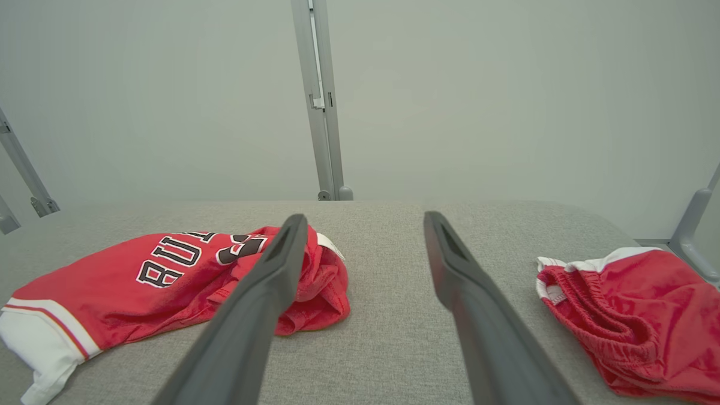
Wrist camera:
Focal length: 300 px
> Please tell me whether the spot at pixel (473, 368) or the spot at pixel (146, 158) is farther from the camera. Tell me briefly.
My answer is the spot at pixel (146, 158).
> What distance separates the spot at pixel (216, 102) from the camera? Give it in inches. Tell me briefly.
That's 29.9 inches.
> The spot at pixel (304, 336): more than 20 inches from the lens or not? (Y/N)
N.
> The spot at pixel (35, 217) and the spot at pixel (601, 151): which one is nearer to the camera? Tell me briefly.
It's the spot at pixel (601, 151).
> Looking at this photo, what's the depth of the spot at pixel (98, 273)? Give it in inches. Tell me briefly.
The camera is 12.2 inches from the spot at pixel (98, 273).
